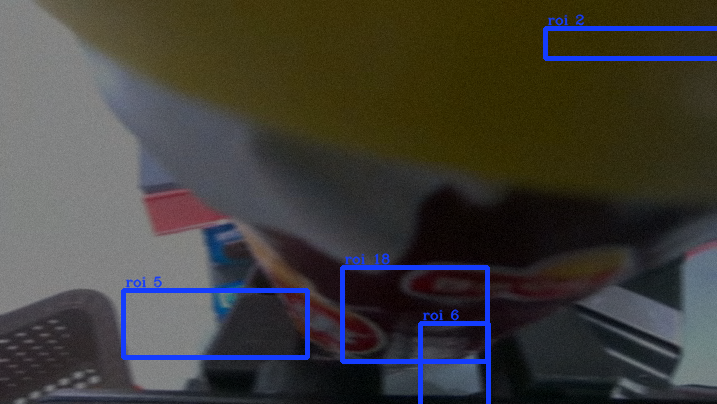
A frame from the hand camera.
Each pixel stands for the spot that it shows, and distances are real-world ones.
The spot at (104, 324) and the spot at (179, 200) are 11.9 centimetres apart.
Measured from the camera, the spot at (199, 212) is 33.1 centimetres away.
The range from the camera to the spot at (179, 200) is 32.1 centimetres.
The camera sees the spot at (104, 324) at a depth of 30.2 centimetres.
